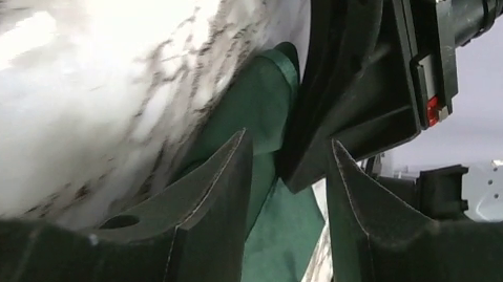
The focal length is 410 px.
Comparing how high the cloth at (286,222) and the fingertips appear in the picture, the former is lower.
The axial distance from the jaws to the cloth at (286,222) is 0.021 m.
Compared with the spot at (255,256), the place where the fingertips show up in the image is higher.
